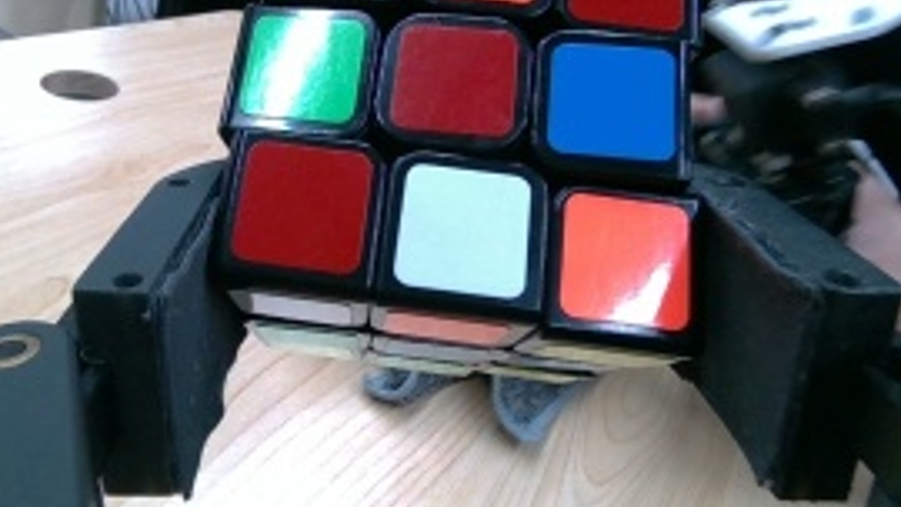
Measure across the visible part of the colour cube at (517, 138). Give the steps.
True size ≈ 5.9 cm
Endpoints: (221, 119), (687, 150)
Size in the image = sqrt((687 - 221)^2 + (150 - 119)^2) = 467 px
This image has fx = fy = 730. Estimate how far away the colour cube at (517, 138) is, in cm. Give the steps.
Distance from the camera = focal length * true size / size in the image = 730 * 5.9 / 467 = 9.2 cm
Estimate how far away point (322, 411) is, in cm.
28.4
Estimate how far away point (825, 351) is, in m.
0.067
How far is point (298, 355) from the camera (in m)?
0.308
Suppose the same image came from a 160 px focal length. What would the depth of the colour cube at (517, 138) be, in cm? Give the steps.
Distance from the camera = focal length * true size / size in the image = 160 * 5.9 / 467 = 2.0 cm
